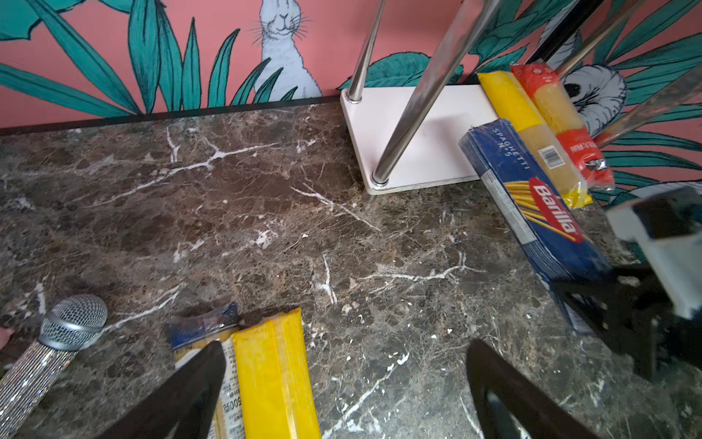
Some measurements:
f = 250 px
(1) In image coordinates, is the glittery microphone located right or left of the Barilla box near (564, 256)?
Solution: left
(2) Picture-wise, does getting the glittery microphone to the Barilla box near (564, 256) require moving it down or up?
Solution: up
